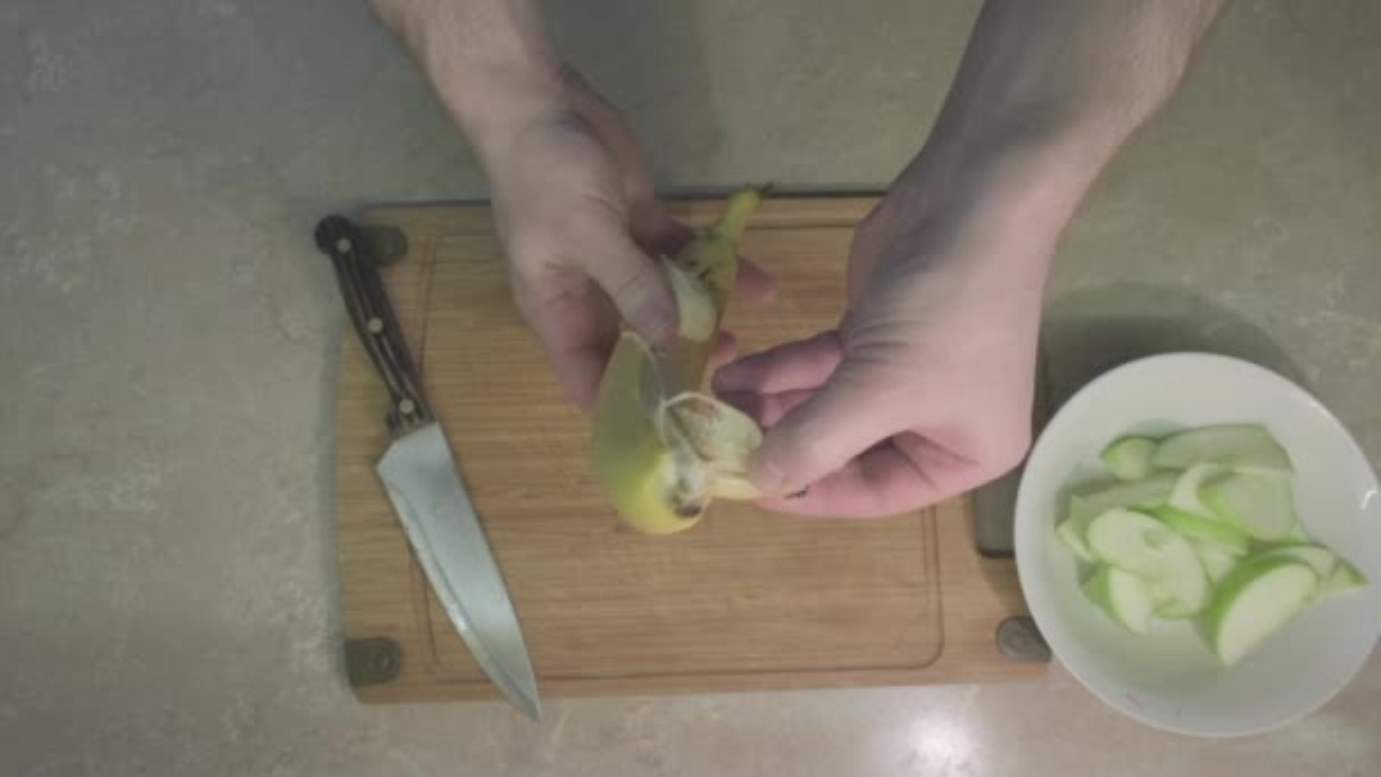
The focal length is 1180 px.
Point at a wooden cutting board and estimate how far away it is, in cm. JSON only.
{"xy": [621, 573], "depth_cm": 69.1}
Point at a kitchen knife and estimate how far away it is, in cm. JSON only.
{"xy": [430, 480], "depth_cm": 68.5}
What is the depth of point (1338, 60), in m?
0.749
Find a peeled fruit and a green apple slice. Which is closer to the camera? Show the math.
Peeled fruit: pixel (668, 403), depth ≈ 54.3 cm
Green apple slice: pixel (1225, 450), depth ≈ 64.1 cm
Depths: 54.3 < 64.1
Closer to the camera: peeled fruit
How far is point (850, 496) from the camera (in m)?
0.650
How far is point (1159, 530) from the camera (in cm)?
62.4
